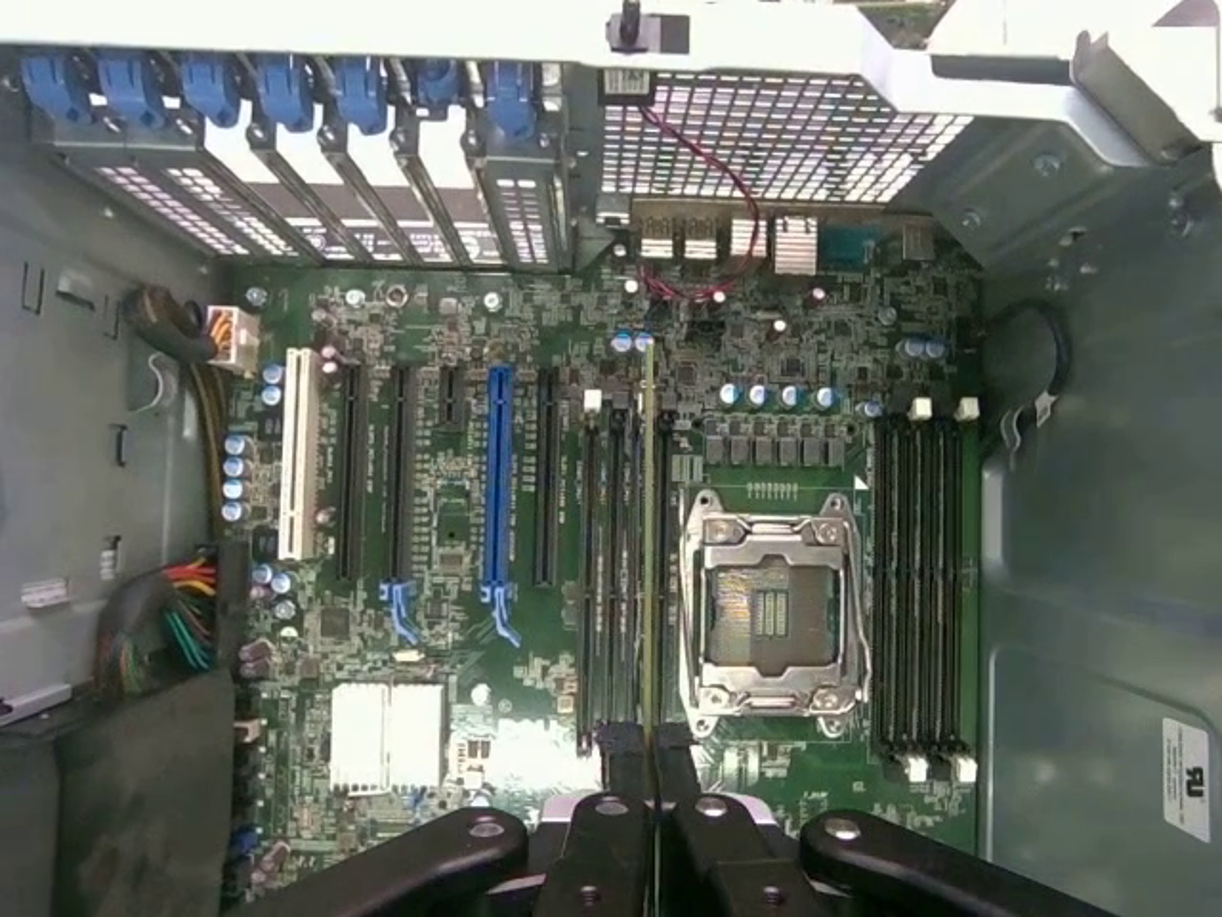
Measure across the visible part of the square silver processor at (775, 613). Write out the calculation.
Actual size ≈ 8.2 cm
Endpoints: (775, 516), (775, 713)
Size in pixels = 713 - 516 = 197 px
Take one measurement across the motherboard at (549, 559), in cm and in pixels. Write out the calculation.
Actual size ≈ 30.5 cm
Endpoints: (255, 578), (977, 533)
Size in pixels = √((977 - 255)² + (578 - 533)²) = 723 px
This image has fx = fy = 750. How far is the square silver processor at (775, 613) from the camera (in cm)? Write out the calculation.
Distance = focal length × actual size / size in pixels = 750 × 8.2 / 197 = 31.2 cm
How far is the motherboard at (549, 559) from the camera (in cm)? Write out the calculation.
Distance = focal length × actual size / size in pixels = 750 × 30.5 / 723 = 31.6 cm
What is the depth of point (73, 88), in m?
0.20
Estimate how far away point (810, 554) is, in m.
0.32
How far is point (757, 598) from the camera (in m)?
0.32
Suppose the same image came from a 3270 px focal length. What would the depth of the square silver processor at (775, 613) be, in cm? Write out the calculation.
Distance = focal length × actual size / size in pixels = 3270 × 8.2 / 197 = 136.1 cm
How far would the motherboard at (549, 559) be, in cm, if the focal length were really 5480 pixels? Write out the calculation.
Distance = focal length × actual size / size in pixels = 5480 × 30.5 / 723 = 231.2 cm
